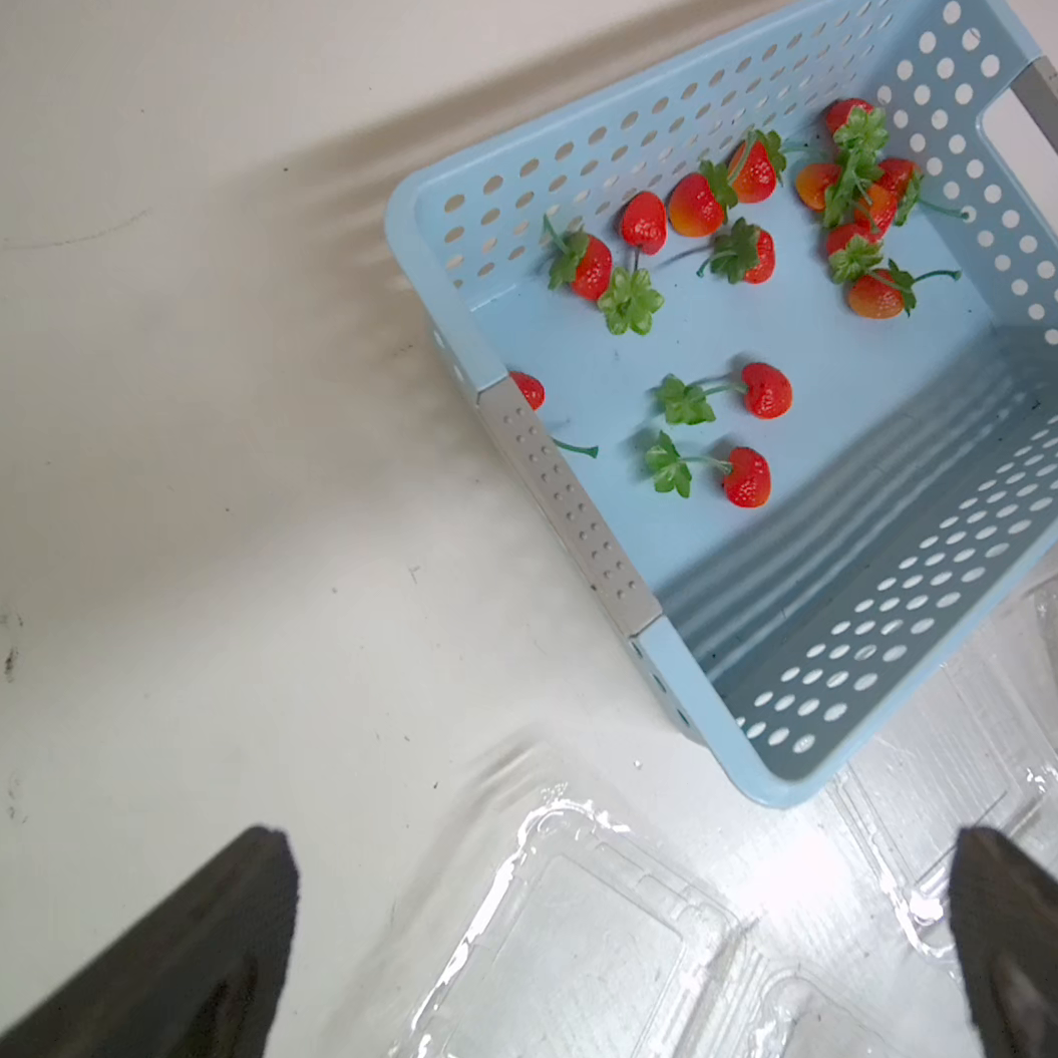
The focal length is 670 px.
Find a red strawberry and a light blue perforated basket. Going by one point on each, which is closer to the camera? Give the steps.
Red strawberry: at (769, 389), depth ≈ 30.1 cm
Light blue perforated basket: at (970, 418), depth ≈ 34.4 cm
Compare the depths: 30.1 < 34.4
Closer: red strawberry
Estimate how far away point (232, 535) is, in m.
0.24
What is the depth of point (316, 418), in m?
0.26
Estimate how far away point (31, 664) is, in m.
0.22
